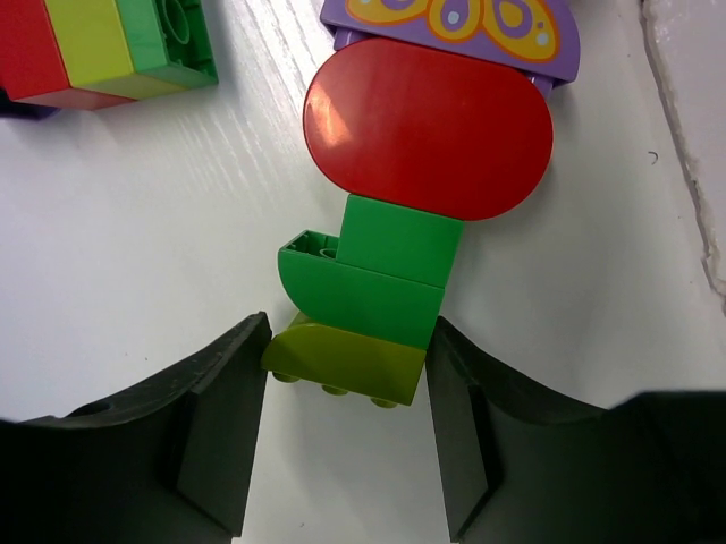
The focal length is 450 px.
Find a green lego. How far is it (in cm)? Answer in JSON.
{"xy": [394, 240], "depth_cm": 11.3}
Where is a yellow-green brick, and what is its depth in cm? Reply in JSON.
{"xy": [86, 25], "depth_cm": 11.2}
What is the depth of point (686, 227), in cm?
13.7
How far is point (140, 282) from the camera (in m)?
0.164
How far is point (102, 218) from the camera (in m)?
0.159
